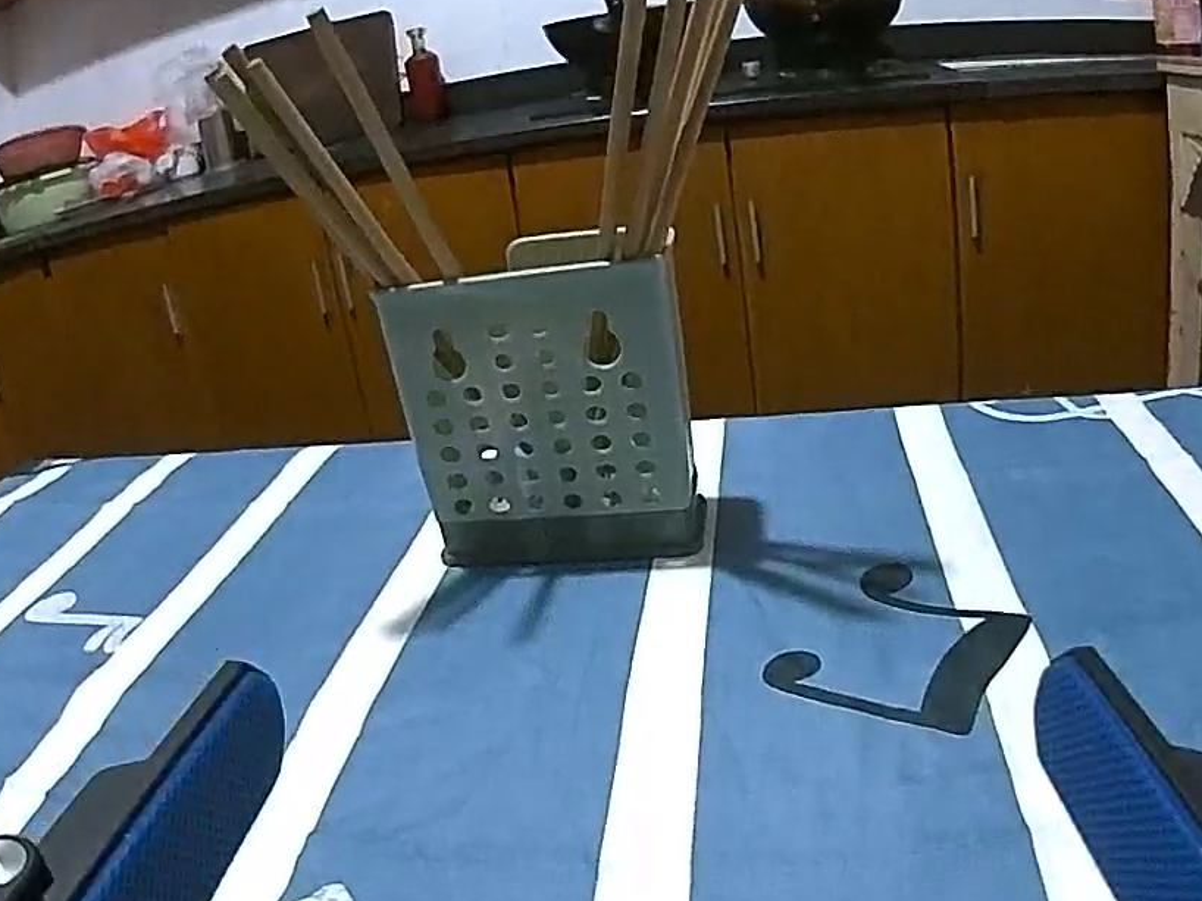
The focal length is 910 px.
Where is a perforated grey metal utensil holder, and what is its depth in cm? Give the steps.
Pixel: (553, 447)
Edges: (517, 240), (562, 562)
Span in the image = √((562 - 517)² + (562 - 240)²) = 325 px
Real span ≈ 15.6 cm
Depth = focal length · real span / span in the image = 910 · 15.6 / 325 = 43.7 cm
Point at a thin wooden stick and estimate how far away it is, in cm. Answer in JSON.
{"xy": [626, 109], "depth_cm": 32.3}
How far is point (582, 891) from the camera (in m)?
0.243
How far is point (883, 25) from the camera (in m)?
1.601
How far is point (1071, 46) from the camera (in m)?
1.830
